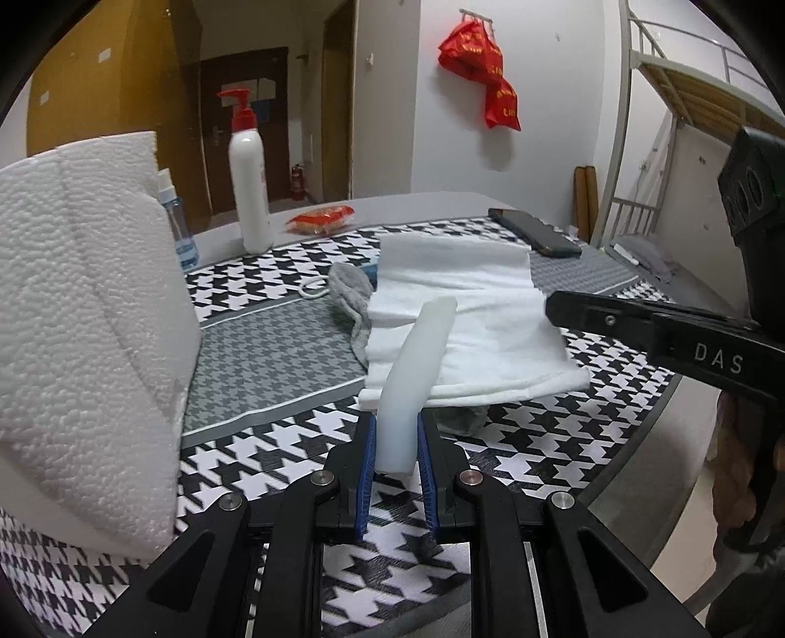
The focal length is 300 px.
The Euclidean distance from the white towel @ (505,353) to the grey cloth @ (350,284) measures 11.8 cm.
A gripper closing on the foam tube needs an opening of about 2.1 cm.
The photo places the white towel @ (505,353) at a depth of 16.0 cm.
Comparing the foam tube and the grey cloth @ (350,284), the more distant object is the grey cloth.
